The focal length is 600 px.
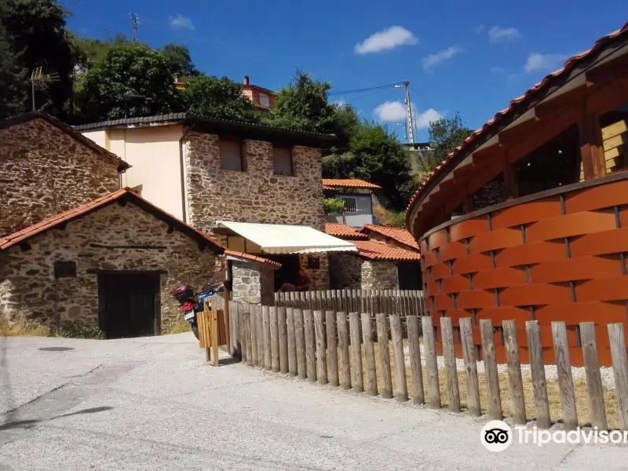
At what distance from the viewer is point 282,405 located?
6339mm

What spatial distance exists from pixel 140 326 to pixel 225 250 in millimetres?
3469

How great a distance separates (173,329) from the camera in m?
17.0

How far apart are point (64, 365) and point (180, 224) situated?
8397 millimetres

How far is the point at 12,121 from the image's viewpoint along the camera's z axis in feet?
56.2

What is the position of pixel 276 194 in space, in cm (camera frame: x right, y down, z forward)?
(-143, -158, 2299)

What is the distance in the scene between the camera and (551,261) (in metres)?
7.39

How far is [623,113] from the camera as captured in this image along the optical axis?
742cm

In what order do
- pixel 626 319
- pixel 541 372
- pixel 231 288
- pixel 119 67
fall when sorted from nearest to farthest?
pixel 541 372, pixel 626 319, pixel 231 288, pixel 119 67

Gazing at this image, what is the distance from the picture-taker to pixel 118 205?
53.1 feet

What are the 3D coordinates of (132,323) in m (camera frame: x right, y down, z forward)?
(-5.01, 2.43, 16.51)

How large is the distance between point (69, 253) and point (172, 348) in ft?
17.6

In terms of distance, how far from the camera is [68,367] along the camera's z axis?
9.04m

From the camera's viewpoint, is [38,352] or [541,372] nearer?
[541,372]

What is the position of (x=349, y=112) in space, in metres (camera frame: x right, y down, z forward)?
(3.04, -10.46, 51.28)

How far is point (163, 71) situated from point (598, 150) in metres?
33.2

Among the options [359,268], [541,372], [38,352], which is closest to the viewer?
[541,372]

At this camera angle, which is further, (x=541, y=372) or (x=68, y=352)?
(x=68, y=352)

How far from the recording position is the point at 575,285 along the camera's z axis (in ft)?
23.4

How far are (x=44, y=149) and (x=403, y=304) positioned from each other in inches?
451

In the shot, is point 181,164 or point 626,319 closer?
point 626,319

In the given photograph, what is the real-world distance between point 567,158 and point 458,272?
221 cm

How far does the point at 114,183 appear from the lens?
1950 centimetres
